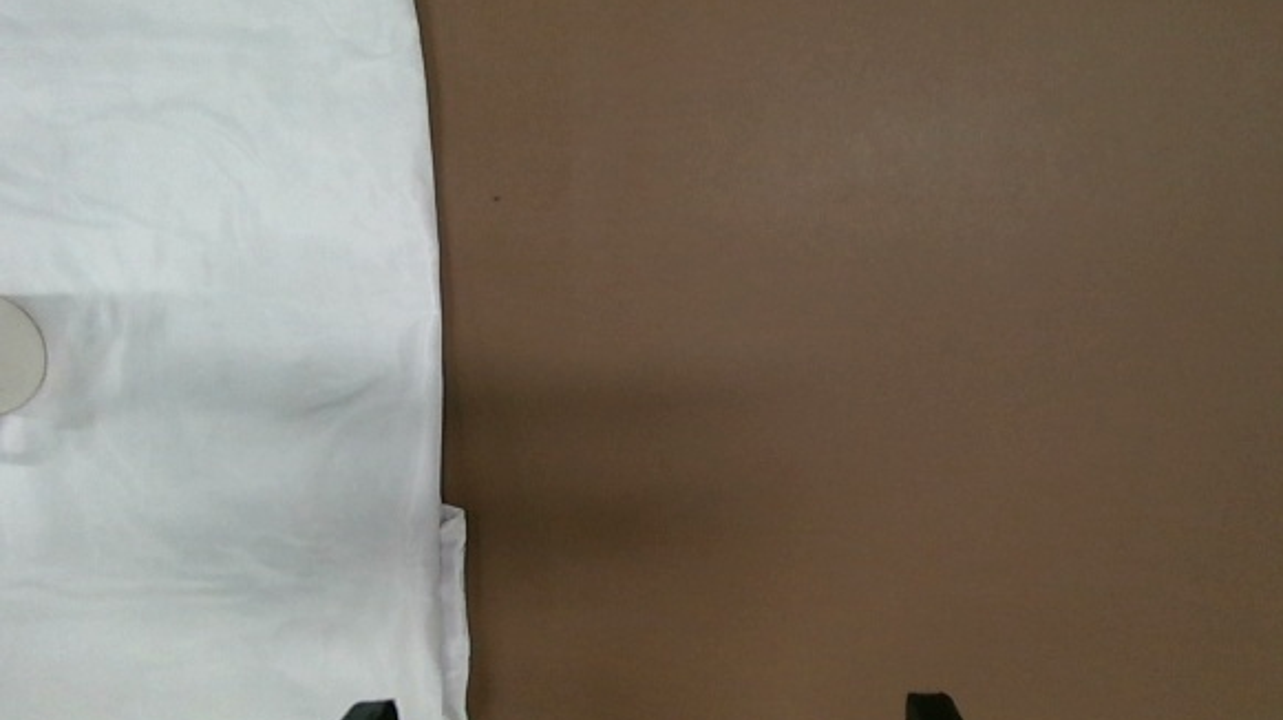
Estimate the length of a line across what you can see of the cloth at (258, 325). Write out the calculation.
Physical size ~ 28.7 cm
Edges: (40, 325), (438, 325)
Size in the image = 438 - 40 = 398 px
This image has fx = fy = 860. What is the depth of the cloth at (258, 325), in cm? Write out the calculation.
Depth = focal length * physical size / size in the image = 860 * 28.7 / 398 = 62.0 cm
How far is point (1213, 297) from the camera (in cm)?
56.8
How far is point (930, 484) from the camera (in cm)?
59.9
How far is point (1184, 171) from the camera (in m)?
0.556
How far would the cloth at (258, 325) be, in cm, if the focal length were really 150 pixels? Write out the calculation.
Depth = focal length * physical size / size in the image = 150 * 28.7 / 398 = 10.8 cm
